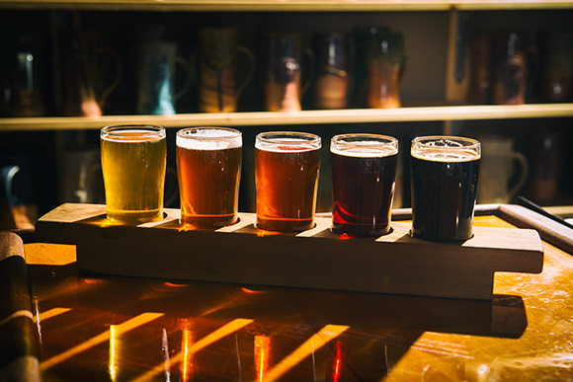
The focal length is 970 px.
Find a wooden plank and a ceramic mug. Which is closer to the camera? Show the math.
Wooden plank: pixel (293, 255), depth ≈ 83.4 cm
Ceramic mug: pixel (221, 69), depth ≈ 156.1 cm
Compare the depths: 83.4 < 156.1
Closer to the camera: wooden plank
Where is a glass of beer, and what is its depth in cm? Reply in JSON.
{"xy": [444, 187], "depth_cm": 80.6}
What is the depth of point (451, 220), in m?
0.815
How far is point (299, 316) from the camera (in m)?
0.778
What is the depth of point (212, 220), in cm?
85.3
